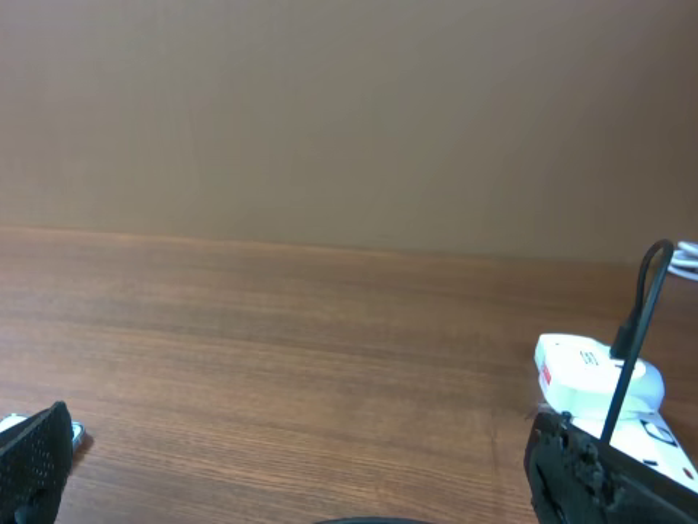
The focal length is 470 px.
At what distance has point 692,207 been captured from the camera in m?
0.58

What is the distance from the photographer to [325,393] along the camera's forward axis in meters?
0.38

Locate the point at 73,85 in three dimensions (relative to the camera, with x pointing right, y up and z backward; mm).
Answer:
(-361, 232, -581)

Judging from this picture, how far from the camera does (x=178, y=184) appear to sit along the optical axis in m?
0.63

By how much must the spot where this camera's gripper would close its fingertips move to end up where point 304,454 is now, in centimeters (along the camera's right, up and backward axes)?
(-2.1, -9.8, -22.9)

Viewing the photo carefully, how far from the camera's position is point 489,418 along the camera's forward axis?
36.6cm

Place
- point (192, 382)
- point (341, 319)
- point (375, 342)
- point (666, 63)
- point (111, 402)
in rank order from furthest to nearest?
1. point (666, 63)
2. point (341, 319)
3. point (375, 342)
4. point (192, 382)
5. point (111, 402)

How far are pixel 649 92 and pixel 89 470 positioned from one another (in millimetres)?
632

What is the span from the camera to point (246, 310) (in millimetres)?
489

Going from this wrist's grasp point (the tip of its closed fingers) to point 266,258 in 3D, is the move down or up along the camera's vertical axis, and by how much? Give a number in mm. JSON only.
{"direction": "up", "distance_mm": 39}

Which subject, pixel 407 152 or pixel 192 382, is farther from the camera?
pixel 407 152

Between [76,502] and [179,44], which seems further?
[179,44]

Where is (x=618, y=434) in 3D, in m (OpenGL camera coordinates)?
(0.173, -0.111, -0.322)

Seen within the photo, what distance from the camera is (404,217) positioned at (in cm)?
62.0

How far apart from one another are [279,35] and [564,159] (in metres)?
0.36

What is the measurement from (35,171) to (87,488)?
53.4 centimetres

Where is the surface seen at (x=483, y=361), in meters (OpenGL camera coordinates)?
(0.117, -0.088, -0.430)

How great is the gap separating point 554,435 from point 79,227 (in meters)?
0.74

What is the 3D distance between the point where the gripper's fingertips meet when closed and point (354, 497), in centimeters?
23.2

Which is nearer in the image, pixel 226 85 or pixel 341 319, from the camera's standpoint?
pixel 341 319

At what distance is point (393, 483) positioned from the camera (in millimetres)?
308

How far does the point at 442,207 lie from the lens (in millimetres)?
609

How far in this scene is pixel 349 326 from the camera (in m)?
0.47

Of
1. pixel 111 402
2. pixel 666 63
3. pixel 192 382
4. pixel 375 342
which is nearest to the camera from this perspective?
pixel 111 402

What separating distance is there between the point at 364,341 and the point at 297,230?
0.792 ft

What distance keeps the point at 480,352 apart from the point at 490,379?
0.04m

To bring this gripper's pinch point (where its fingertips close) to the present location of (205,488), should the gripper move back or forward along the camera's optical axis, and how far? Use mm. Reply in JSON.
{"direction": "forward", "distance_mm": 199}
